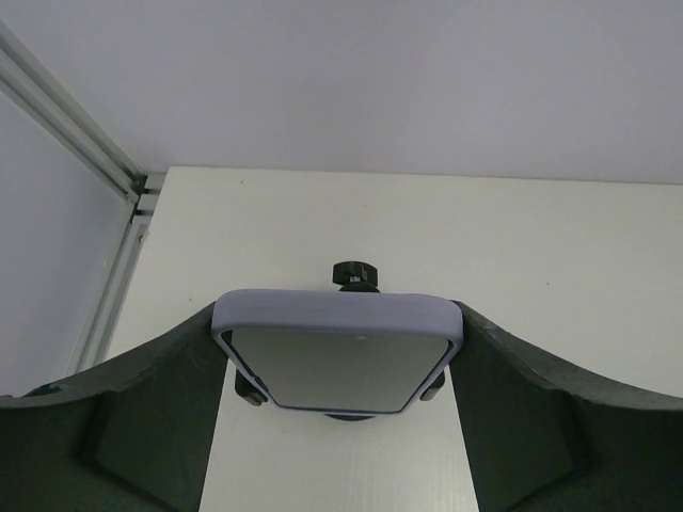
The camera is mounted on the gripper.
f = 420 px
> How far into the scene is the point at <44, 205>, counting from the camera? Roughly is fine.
422 millimetres
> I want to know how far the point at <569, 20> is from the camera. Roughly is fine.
278 millimetres
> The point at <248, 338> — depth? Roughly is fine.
127 millimetres
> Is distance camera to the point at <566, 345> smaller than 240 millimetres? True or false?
false
